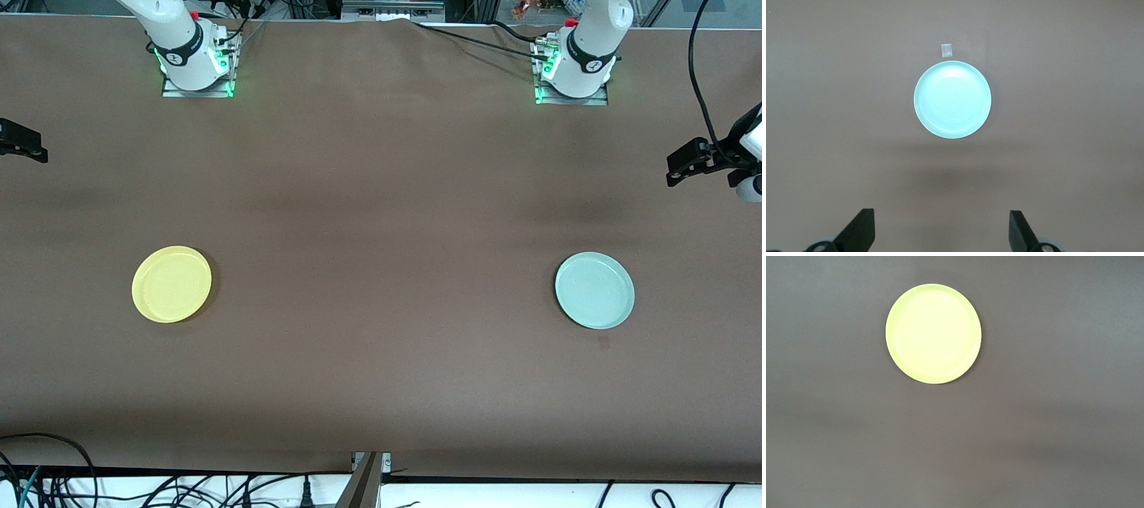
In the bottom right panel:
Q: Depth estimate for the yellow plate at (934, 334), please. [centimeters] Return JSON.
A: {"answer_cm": 52}
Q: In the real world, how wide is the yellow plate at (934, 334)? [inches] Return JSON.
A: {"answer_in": 7}
